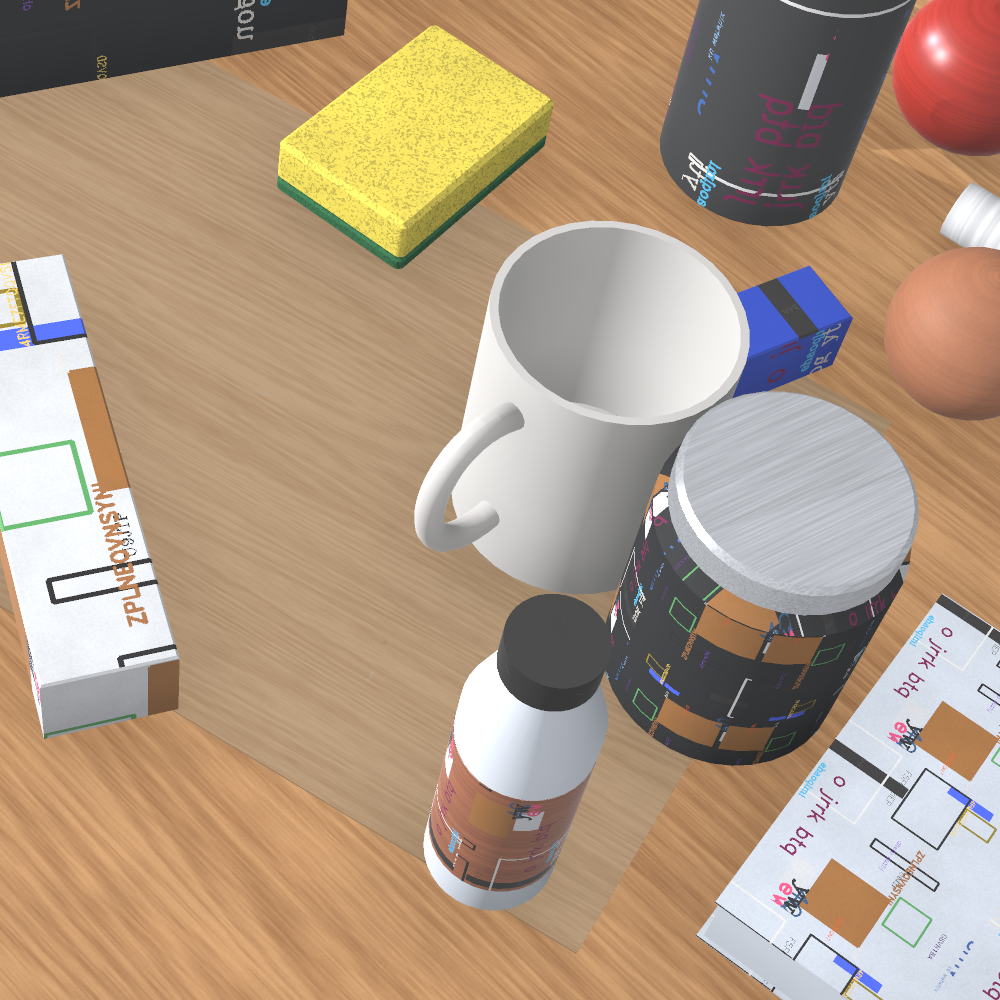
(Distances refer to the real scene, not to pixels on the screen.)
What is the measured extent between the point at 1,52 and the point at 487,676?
0.38 meters

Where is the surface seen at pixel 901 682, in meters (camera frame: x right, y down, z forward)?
(0.137, 0.062, 0.678)

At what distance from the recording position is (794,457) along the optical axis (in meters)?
0.62

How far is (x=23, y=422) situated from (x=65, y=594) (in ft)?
0.23

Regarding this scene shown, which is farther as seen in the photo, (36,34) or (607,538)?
(36,34)

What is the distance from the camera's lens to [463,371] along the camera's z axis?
0.76 metres

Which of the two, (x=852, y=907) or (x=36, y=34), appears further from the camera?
(x=36, y=34)

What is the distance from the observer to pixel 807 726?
66.7 centimetres

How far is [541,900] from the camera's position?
2.108ft

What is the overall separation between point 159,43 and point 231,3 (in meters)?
0.03

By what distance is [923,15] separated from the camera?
84.2 centimetres

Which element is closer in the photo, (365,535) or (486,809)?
(486,809)

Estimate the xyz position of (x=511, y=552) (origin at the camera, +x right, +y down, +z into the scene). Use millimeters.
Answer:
(4, 19, 702)

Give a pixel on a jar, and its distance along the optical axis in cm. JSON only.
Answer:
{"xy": [759, 576], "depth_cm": 59.2}

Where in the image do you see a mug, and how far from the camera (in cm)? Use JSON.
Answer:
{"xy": [598, 353], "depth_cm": 73.2}

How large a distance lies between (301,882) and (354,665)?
8.2 centimetres

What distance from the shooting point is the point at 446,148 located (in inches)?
31.21

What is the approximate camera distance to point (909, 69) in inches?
33.10

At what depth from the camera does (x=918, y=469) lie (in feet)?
2.52
